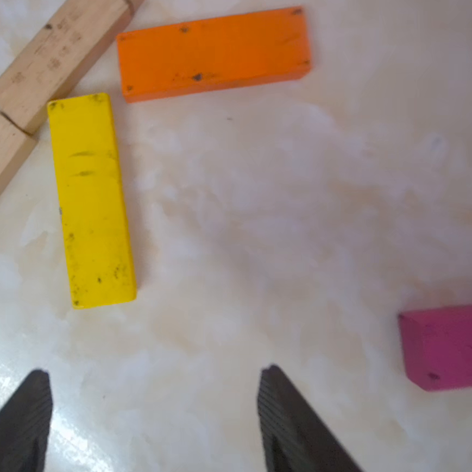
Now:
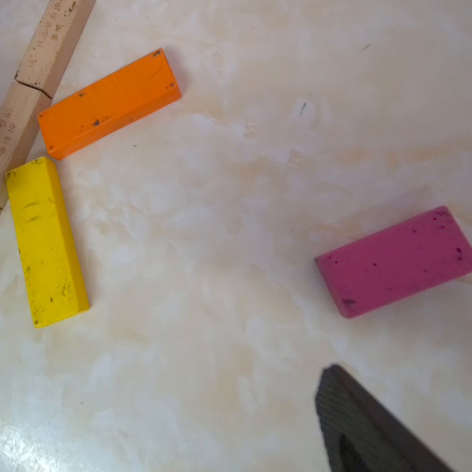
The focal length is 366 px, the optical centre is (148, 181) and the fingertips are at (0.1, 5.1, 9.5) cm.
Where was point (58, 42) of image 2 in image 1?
out of view
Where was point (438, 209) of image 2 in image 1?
out of view
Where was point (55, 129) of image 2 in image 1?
[140, 64]
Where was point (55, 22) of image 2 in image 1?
out of view
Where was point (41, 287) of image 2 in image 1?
[86, 261]
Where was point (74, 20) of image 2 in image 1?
out of view
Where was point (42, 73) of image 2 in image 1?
out of view
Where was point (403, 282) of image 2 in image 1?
out of view
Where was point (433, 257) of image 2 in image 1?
out of view
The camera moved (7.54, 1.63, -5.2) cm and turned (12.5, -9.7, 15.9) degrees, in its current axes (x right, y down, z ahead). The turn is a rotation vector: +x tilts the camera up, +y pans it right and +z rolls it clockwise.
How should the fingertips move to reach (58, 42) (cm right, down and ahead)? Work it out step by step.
Match in image 1: out of view, so can't triangulate
Estimated depth ~ 24.6 cm
Right of the camera ~ -6.0 cm
Down from the camera ~ -8.7 cm
From the fingertips = (right, down, depth) - fingertips = (-6.0, -8.7, 24.6) - (0.1, 5.1, 9.5) = (-6.1, -13.8, 15.1) cm
Between the fingers? no
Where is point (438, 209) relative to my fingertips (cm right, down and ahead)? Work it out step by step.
Match in image 1: out of view, so can't triangulate
Estimated depth ~ 16.9 cm
Right of the camera = (x - centre x) * depth / focal length = (438 - 148) * 16.9 / 366 = 13.4 cm
Down from the camera = (y - centre y) * depth / focal length = (209 - 181) * 16.9 / 366 = 1.3 cm
From the fingertips = (right, down, depth) - fingertips = (13.4, 1.3, 16.9) - (0.1, 5.1, 9.5) = (13.3, -3.8, 7.4) cm
Between the fingers? no
